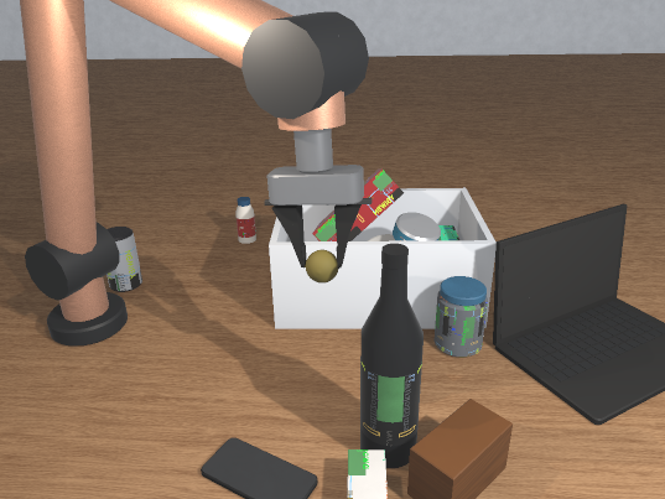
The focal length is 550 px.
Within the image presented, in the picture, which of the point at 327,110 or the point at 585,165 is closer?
the point at 327,110

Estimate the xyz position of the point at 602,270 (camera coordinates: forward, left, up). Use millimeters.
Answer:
(1017, -491, -38)

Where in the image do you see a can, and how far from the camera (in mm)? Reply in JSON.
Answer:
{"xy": [129, 261], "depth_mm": 1109}

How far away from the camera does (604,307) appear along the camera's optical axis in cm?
103.0

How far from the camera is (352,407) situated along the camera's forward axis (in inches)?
32.54

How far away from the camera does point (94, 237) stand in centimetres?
93.8

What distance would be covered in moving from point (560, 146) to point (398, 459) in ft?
5.18

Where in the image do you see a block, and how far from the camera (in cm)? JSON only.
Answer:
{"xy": [458, 459], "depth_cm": 63.9}

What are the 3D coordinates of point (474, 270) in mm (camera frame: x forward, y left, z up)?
(947, -242, -36)

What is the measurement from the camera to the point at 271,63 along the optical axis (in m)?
0.58

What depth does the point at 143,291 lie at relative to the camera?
3.716ft

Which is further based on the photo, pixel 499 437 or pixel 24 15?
pixel 24 15

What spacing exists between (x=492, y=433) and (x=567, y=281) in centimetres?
41.1

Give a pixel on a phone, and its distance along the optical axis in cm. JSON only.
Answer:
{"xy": [260, 478], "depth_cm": 70.6}

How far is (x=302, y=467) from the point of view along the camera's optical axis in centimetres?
73.1

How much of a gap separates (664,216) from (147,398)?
4.276 feet

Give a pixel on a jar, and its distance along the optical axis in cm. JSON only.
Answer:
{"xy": [461, 316], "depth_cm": 88.5}

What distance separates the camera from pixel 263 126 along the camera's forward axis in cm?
230.0

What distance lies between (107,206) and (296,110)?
3.704 feet

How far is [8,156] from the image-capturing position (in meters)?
1.99
